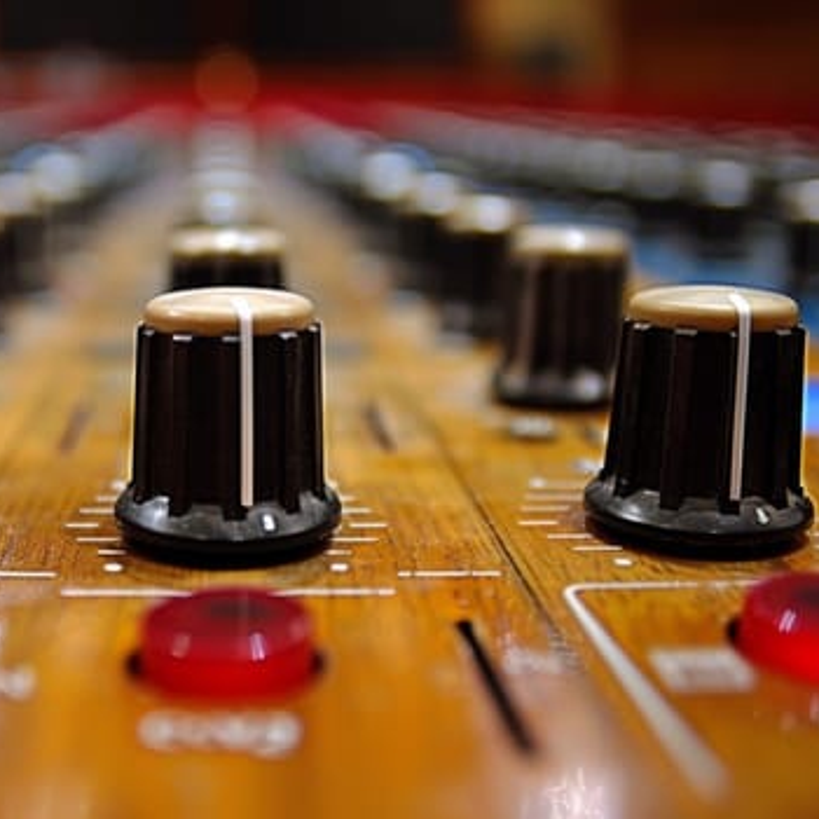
Input: Grasp planning: width of the black fader knob at [228, 429]?
Output: About 1.3 centimetres, judging by the image.
Input: What's the real length of the black fader knob at [228, 429], longest dimension?
Output: I'd put the black fader knob at [228, 429] at 2.0 centimetres.
Input: Judging from the image, how far is the white indicator line on knob at [740, 394] from the black fader knob at [228, 429]?
Output: 3.7 centimetres or so.
